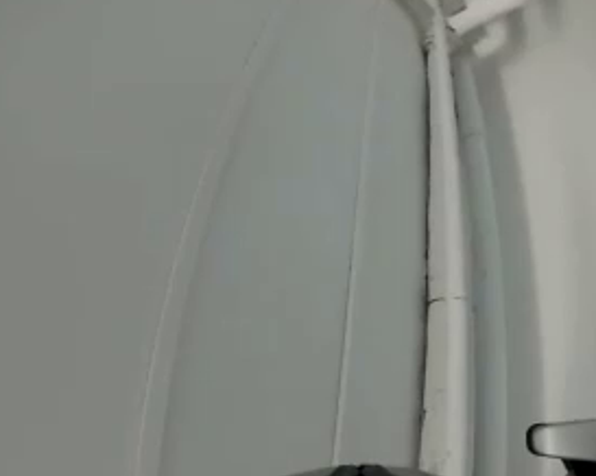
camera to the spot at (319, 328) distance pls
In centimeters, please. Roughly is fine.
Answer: Roughly 55 centimeters from the viewpoint.
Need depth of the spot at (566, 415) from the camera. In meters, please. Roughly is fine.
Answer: About 0.67 meters from the camera.
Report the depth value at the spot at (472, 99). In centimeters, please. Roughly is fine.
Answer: Roughly 126 centimeters.
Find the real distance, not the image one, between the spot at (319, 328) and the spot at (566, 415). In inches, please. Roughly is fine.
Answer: It comes to 33 inches.
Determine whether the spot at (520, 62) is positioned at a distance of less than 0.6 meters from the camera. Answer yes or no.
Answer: no
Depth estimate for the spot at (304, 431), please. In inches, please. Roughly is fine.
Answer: Approximately 18 inches.
